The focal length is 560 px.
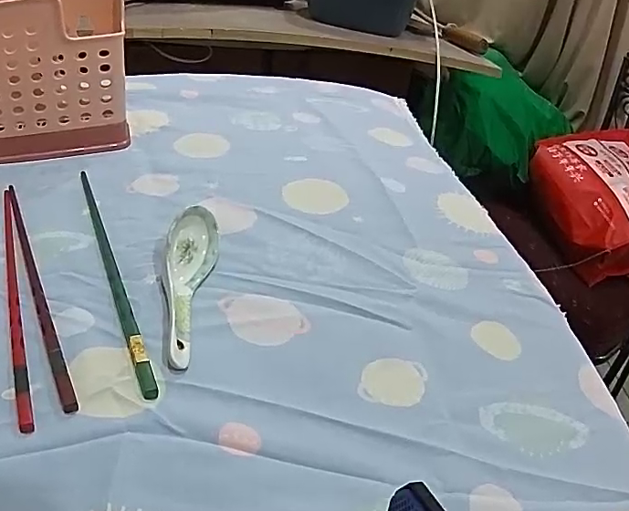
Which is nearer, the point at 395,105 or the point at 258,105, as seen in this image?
the point at 258,105

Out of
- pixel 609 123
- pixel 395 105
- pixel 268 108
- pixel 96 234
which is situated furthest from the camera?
pixel 609 123

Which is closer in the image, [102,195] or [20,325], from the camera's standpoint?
[20,325]

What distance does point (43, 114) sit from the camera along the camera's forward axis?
16.94 inches

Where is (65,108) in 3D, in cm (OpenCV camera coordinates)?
(-20.3, -13.1, 43.6)

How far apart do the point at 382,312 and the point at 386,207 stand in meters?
0.131

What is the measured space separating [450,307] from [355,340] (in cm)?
8.0

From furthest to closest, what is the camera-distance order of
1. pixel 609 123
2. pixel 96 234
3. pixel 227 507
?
pixel 609 123
pixel 96 234
pixel 227 507

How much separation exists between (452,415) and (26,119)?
39.7 cm

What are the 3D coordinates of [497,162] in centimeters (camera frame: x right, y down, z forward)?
(37.2, -18.9, 108.2)

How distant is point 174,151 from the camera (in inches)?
18.95

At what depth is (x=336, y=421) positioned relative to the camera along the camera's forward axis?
26.9 centimetres

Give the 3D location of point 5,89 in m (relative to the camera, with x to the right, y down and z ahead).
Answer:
(-0.245, -0.147, 0.405)

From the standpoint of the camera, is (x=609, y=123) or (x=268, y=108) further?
(x=609, y=123)

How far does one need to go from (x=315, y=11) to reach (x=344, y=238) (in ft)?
2.227

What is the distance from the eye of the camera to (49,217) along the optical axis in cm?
37.3

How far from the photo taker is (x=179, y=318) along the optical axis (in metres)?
0.305

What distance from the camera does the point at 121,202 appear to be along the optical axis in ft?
1.315

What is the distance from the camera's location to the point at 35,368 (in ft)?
0.851

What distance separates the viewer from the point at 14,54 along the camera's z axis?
1.285 ft

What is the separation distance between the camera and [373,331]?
1.077 feet

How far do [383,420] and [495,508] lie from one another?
0.073m

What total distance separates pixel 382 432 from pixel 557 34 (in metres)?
1.367
